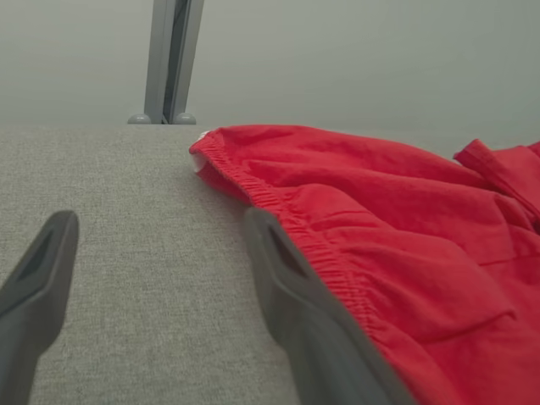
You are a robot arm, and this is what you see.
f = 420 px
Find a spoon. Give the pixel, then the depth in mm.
Spoon not found

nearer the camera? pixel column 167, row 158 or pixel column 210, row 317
pixel column 210, row 317

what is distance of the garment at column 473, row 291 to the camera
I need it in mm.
185

